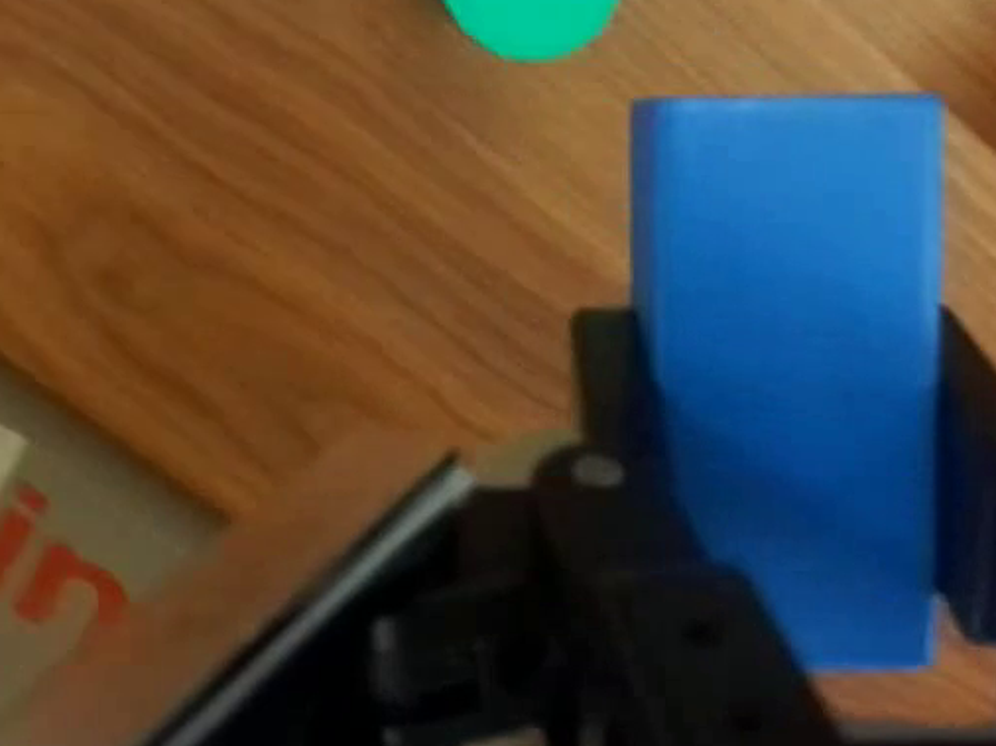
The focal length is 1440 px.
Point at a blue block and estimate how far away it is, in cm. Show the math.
Location: (788, 184)
Edges: (656, 382), (935, 382)
Apparent span = 935 − 656 = 279 px
Actual span ≈ 3.0 cm
Distance from the camera = focal length × actual span / apparent span = 1440 × 3.0 / 279 = 15.5 cm
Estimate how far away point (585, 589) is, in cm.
10.5
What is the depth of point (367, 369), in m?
0.32
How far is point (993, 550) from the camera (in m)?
0.14
